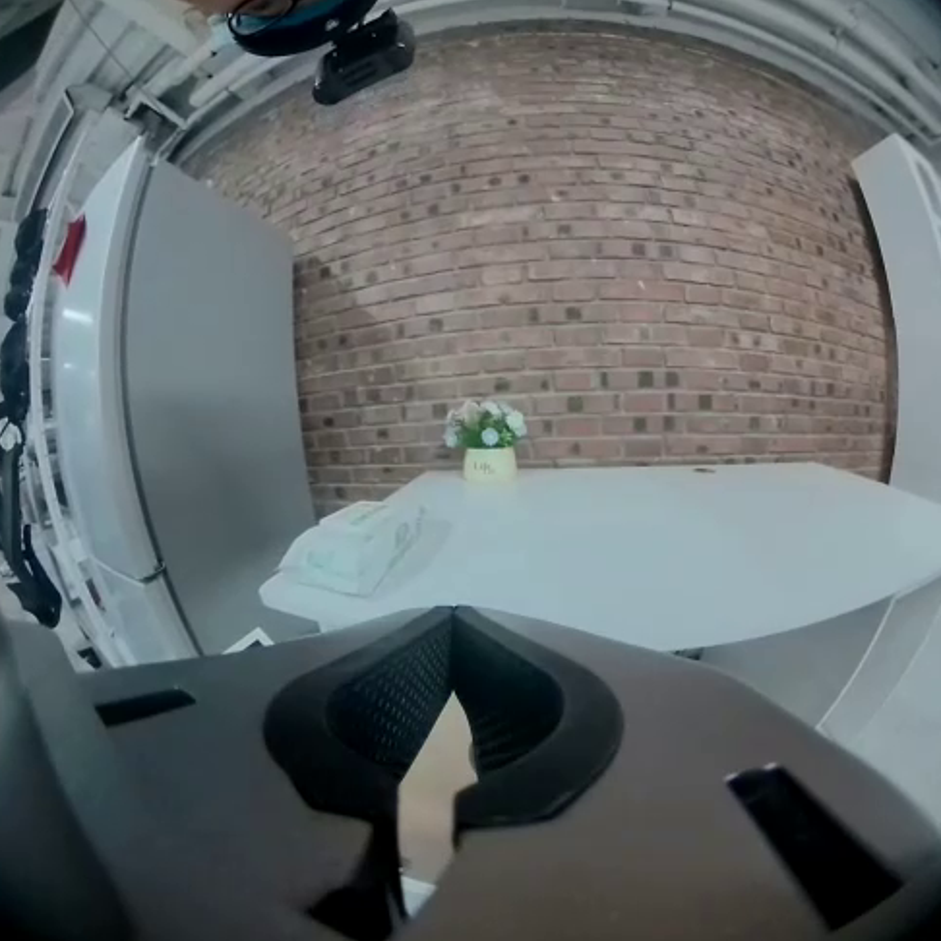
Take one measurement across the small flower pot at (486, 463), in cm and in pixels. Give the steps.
True size ≈ 11.9 cm
Edges: (463, 464), (516, 464)
Apparent size = 516 − 463 = 53 px
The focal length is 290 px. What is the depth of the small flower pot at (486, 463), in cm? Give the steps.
Depth = focal length × true size ÷ apparent size = 290 × 11.9 ÷ 53 = 65.1 cm
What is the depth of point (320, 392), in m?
0.840
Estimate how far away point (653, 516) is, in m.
0.399
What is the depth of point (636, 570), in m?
0.273
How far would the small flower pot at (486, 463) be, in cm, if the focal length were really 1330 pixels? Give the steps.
Depth = focal length × true size ÷ apparent size = 1330 × 11.9 ÷ 53 = 298.6 cm
